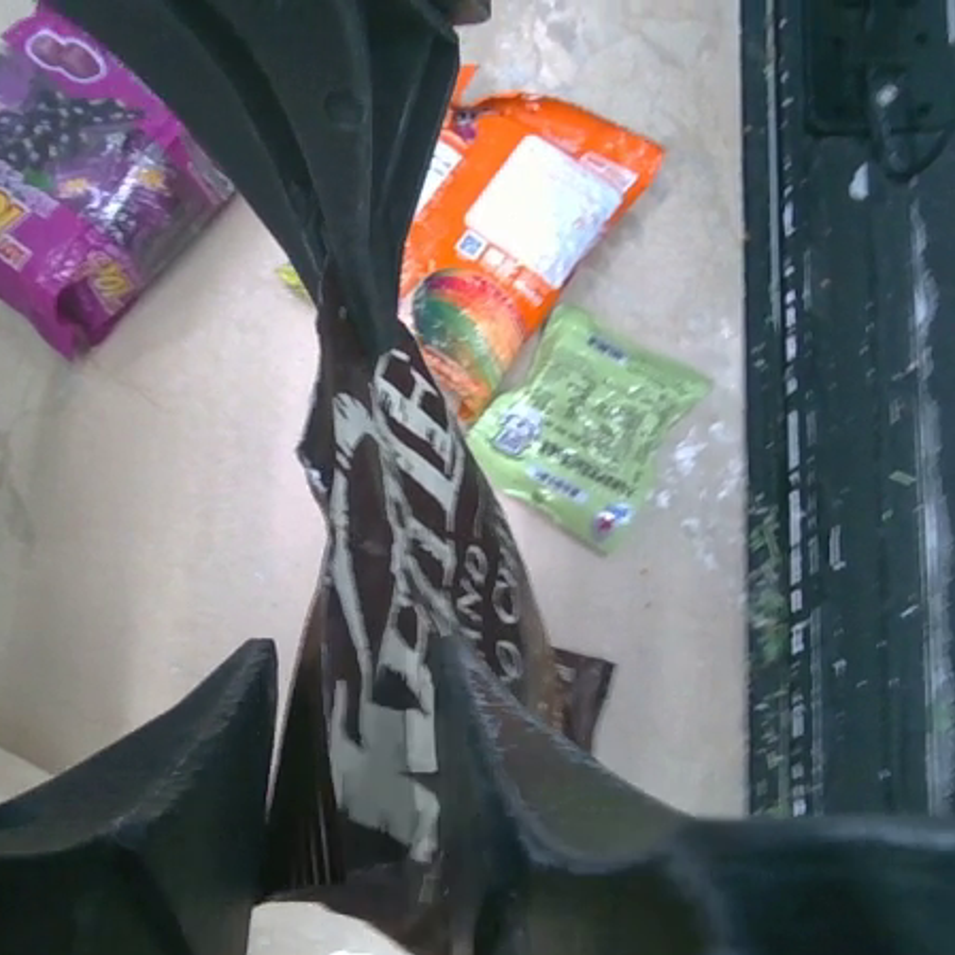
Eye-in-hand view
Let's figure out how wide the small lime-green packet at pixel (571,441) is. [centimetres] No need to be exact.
Roughly 8cm.
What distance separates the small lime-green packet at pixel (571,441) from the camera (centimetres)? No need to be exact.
Roughly 40cm.
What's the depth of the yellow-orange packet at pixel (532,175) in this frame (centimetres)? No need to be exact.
Roughly 41cm.
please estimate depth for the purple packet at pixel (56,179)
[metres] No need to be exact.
Roughly 0.40m.
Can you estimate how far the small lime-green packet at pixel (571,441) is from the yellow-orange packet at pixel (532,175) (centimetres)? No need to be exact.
Roughly 13cm.
